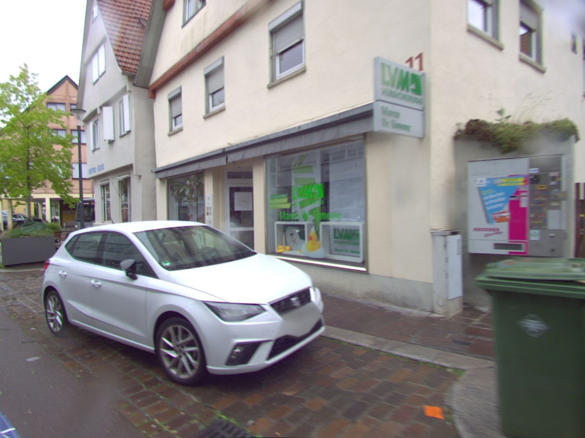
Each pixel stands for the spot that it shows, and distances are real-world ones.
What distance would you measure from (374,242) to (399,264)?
0.51m

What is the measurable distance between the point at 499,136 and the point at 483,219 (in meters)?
1.11

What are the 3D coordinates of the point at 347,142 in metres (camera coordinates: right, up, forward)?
(0.96, 1.31, 6.51)

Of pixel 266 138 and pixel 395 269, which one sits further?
pixel 266 138

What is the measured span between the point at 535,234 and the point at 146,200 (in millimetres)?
12233

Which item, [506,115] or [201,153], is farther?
[201,153]

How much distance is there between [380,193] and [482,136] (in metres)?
1.51

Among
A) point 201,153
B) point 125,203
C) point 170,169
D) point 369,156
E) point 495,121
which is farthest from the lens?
point 125,203

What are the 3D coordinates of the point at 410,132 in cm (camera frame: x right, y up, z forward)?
(159, 115, 511)

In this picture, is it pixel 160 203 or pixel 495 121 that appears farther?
pixel 160 203

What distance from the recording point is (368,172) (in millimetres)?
5766

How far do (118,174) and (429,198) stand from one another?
14.0m

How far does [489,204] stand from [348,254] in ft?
8.48

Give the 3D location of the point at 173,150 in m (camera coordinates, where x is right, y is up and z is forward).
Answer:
(-3.91, 2.19, 11.70)

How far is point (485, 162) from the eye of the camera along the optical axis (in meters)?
4.90

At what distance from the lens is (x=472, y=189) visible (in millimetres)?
5272

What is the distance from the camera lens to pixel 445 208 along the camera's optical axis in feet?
17.1

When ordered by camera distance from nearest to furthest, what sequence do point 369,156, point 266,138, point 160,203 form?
1. point 369,156
2. point 266,138
3. point 160,203

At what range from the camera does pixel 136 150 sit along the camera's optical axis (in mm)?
13231

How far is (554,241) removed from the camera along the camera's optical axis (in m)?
4.60

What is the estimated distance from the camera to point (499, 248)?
4.87 meters

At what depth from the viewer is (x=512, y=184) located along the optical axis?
4.76 m

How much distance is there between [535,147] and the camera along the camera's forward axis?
4875 mm
